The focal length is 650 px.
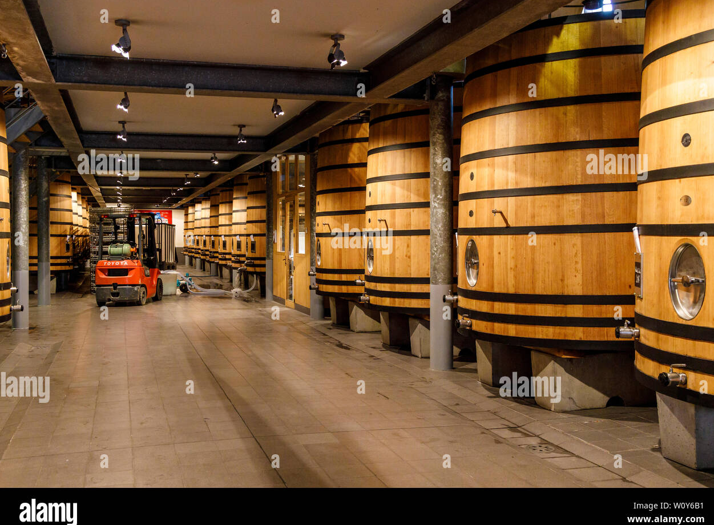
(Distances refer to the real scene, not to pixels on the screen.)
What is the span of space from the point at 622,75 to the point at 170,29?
443 cm

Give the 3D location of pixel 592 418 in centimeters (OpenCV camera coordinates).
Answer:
(211, 139, 575)

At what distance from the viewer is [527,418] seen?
584 centimetres

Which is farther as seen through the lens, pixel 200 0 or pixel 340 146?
pixel 340 146

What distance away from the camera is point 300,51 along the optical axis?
7.45m

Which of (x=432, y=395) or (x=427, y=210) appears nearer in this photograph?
(x=432, y=395)

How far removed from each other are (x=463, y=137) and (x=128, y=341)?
21.5 ft

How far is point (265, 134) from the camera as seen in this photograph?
14046mm

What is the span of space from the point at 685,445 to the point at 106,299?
571 inches

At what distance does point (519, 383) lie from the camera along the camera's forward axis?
6.78 meters

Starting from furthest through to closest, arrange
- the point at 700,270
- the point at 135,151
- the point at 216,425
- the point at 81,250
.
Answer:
the point at 81,250 > the point at 135,151 > the point at 216,425 > the point at 700,270

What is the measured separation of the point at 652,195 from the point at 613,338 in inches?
67.5

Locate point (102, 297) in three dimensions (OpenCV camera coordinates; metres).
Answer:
(-6.33, 0.87, 16.09)

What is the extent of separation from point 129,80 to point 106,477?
199 inches

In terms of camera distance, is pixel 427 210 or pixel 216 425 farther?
pixel 427 210

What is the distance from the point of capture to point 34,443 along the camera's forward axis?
16.9 ft

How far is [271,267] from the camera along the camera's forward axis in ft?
59.4

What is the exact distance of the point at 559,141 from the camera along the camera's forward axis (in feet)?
19.2

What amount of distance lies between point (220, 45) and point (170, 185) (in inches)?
752

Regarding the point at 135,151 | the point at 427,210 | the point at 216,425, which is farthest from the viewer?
the point at 135,151

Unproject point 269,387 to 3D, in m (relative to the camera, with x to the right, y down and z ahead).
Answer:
(-0.97, 1.38, 7.12)

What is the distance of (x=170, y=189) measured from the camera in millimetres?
30414

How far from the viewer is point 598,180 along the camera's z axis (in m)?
5.69
